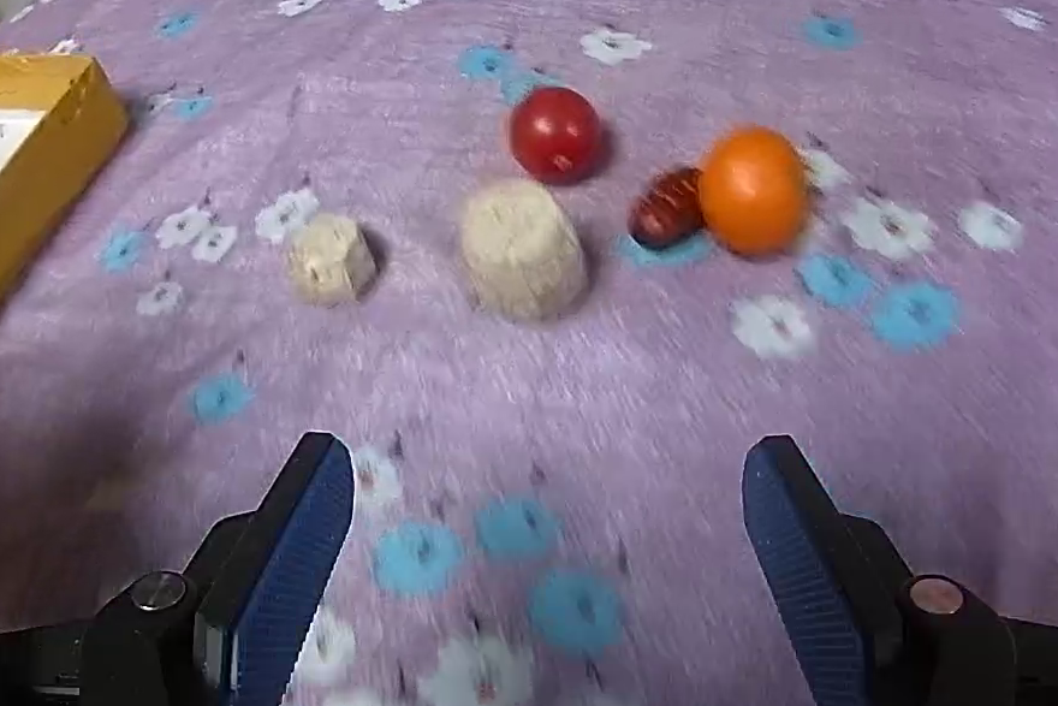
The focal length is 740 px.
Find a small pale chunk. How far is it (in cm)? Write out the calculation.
Position in the image: (333, 261)
Edge pixels: (332, 213), (332, 304)
Span in the image = 304 - 213 = 91 px
Real span ≈ 2.8 cm
Distance from the camera = focal length × real span / span in the image = 740 × 2.8 / 91 = 22.8 cm
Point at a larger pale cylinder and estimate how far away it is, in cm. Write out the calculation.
Position in the image: (525, 249)
Edge pixels: (500, 180), (543, 322)
Span in the image = √((543 - 500)² + (322 - 180)²) = 148 px
Real span ≈ 4.0 cm
Distance from the camera = focal length × real span / span in the image = 740 × 4.0 / 148 = 20.0 cm
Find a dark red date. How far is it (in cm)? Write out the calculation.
Position in the image: (670, 205)
Edge pixels: (659, 175), (670, 247)
Span in the image = √((670 - 659)² + (247 - 175)²) = 73 px
Real span ≈ 2.1 cm
Distance from the camera = focal length × real span / span in the image = 740 × 2.1 / 73 = 21.3 cm
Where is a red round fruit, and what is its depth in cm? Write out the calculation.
Position in the image: (556, 132)
Edge pixels: (507, 135), (608, 135)
Span in the image = 608 - 507 = 101 px
Real span ≈ 3.1 cm
Distance from the camera = focal length × real span / span in the image = 740 × 3.1 / 101 = 22.7 cm
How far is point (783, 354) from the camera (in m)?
0.184
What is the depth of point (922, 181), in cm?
21.2
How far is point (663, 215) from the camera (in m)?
0.204
